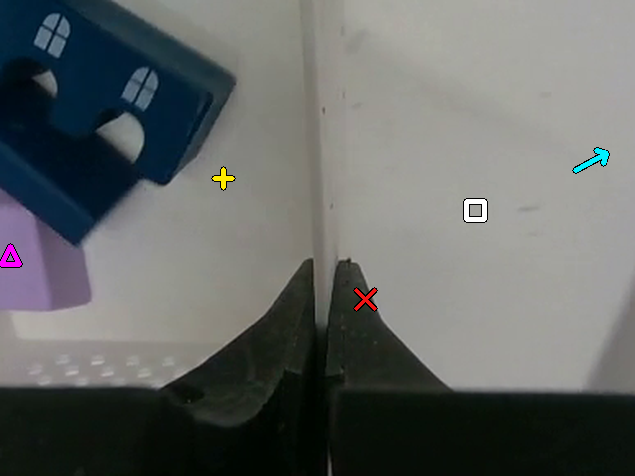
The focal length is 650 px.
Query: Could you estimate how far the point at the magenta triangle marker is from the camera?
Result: Looks like 24.5 cm.
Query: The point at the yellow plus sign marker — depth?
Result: The depth is 24.4 cm.
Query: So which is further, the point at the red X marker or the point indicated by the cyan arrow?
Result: The point indicated by the cyan arrow is more distant.
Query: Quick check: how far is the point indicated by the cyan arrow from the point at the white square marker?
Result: 9.6 cm
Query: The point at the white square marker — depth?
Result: The depth is 33.7 cm.
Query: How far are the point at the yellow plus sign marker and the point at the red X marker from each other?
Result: Approximately 14.0 cm.
